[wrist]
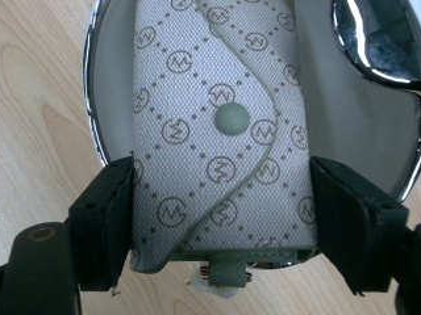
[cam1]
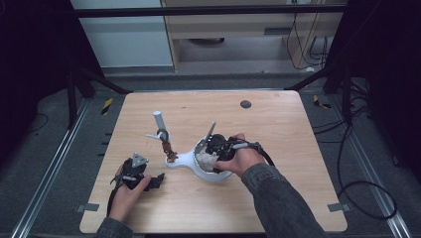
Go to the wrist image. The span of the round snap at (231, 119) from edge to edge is 1.0 centimeters.
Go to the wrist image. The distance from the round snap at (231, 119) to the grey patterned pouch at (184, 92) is 1.7 centimeters.
